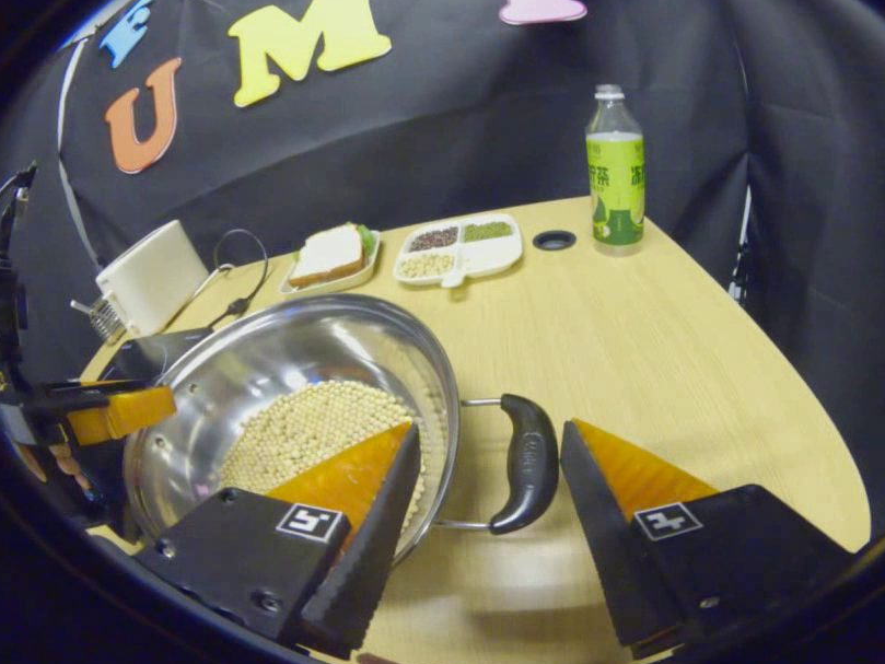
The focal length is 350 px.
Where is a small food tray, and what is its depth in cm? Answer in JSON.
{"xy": [470, 258], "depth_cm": 42.2}
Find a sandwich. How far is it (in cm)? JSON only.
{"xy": [335, 253], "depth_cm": 47.0}
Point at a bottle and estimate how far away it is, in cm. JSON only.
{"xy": [612, 132], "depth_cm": 30.2}
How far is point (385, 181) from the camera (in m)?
0.667
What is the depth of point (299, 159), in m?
0.618
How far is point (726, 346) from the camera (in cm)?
22.9
